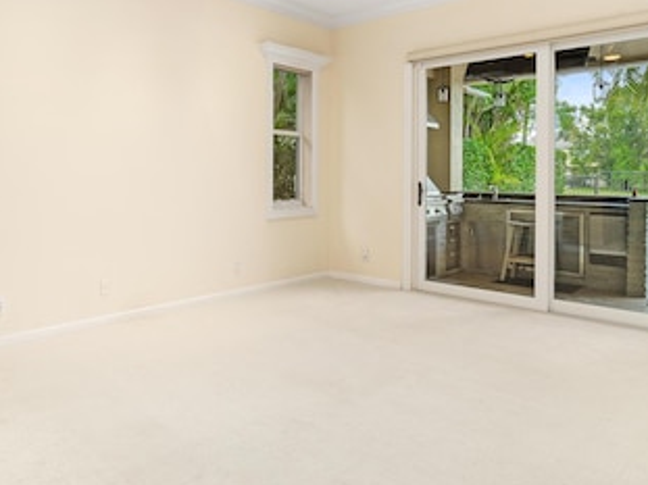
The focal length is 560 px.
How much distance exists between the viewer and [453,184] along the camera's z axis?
19.3 ft

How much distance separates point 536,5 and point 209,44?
290 cm

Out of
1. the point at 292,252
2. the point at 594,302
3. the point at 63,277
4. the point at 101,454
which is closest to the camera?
the point at 101,454

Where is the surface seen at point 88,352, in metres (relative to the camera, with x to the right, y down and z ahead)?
(-1.57, 0.72, 3.63)

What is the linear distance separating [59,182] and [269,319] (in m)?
1.98

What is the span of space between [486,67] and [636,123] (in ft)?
4.42

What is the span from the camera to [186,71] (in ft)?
15.5

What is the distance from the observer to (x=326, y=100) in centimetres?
629

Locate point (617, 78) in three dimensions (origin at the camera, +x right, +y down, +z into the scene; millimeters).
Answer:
(2384, -1398, 4897)

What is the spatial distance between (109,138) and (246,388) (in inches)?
88.8

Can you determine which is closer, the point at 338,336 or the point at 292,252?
the point at 338,336

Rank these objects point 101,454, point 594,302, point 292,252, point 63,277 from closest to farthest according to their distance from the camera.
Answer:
point 101,454, point 63,277, point 594,302, point 292,252

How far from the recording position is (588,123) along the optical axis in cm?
503

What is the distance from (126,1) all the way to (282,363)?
3.03m

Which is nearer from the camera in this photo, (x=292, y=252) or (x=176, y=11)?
(x=176, y=11)

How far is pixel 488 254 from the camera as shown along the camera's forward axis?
585 centimetres

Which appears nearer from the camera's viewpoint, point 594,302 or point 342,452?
point 342,452

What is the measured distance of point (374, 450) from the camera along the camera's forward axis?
260 centimetres

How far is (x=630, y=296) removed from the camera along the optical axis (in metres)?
5.19

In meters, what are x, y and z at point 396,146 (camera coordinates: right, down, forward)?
(0.71, -1.02, 5.90)

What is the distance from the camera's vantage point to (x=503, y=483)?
2412 millimetres

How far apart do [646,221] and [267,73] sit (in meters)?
3.55

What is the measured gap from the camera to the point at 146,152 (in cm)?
447
